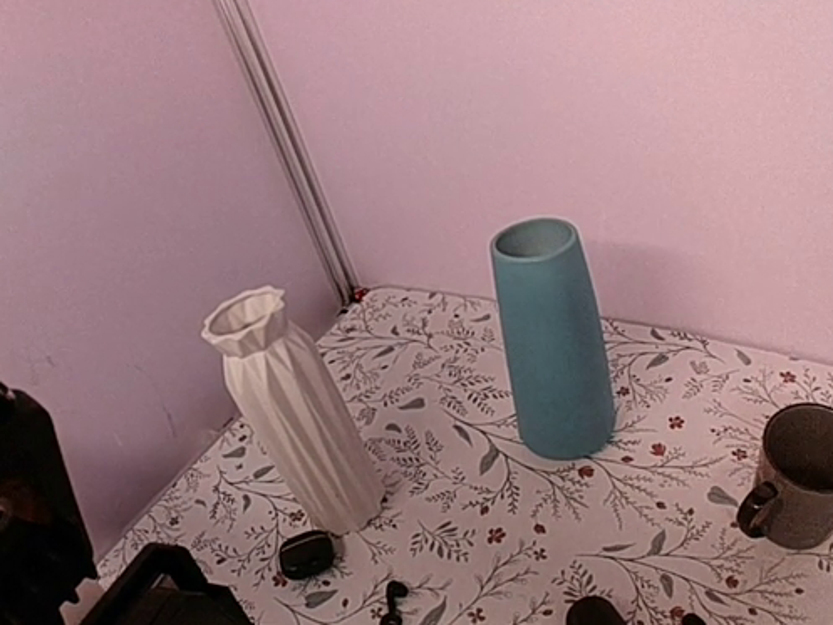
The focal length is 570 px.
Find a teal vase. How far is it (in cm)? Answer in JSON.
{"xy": [548, 310], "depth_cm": 42.5}
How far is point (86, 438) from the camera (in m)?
0.65
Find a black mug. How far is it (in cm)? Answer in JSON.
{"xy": [813, 456], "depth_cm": 37.5}
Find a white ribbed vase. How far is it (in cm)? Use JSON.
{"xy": [280, 384], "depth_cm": 43.0}
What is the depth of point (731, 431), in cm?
47.7
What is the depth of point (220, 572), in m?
0.55
